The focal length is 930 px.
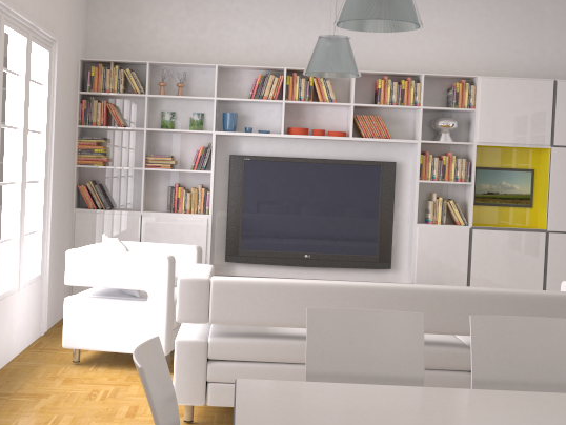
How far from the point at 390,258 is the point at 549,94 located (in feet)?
7.26

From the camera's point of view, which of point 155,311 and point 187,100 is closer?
point 155,311

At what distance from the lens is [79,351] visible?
22.2 ft

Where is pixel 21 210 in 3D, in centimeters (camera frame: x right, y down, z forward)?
(-196, -1, 690)

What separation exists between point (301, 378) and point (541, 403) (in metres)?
2.23

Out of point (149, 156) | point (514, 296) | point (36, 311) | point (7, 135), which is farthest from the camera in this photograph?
point (149, 156)

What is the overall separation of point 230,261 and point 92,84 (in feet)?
7.27

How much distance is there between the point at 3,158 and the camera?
6474 millimetres

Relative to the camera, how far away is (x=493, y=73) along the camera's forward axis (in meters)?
9.50

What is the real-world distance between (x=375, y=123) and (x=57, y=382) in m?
4.30

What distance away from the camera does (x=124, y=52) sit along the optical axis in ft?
30.6

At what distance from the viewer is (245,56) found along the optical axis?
369 inches

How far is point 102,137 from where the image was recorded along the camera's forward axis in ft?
30.4

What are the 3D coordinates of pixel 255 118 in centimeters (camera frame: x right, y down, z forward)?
(-28, -94, 933)

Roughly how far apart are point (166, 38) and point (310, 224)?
2372 mm

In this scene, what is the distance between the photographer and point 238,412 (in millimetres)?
2898

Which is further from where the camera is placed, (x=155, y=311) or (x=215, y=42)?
(x=215, y=42)

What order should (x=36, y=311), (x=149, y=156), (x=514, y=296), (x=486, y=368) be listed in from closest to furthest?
(x=486, y=368), (x=514, y=296), (x=36, y=311), (x=149, y=156)

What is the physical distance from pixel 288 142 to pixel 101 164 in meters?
1.87

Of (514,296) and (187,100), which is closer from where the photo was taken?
(514,296)

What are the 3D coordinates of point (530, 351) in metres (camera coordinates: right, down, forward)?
(1.00, 0.56, 3.82)

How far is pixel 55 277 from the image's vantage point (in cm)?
828

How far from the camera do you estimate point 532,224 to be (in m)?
9.49
